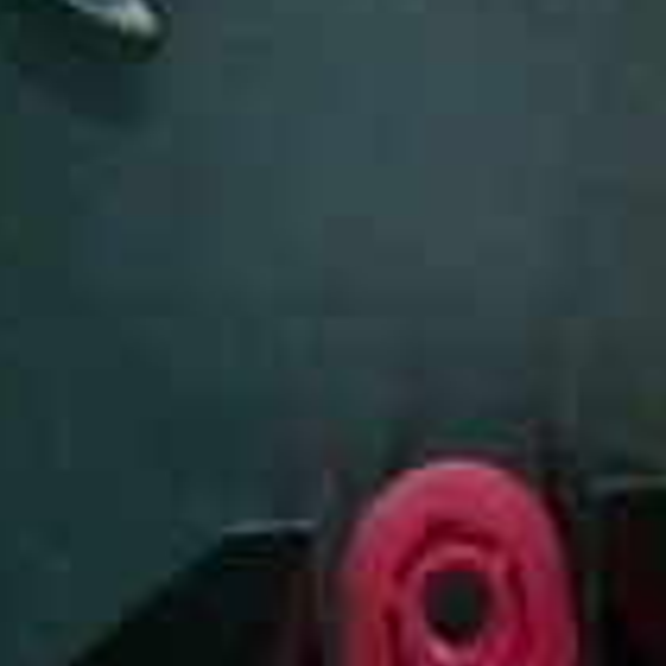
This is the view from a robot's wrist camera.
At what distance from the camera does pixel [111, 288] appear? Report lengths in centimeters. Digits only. 16.4
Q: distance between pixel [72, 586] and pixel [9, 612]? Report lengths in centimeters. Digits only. 1.1
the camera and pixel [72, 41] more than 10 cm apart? Yes
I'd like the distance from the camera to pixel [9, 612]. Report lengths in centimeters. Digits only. 16.6
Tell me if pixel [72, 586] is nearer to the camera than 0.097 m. No
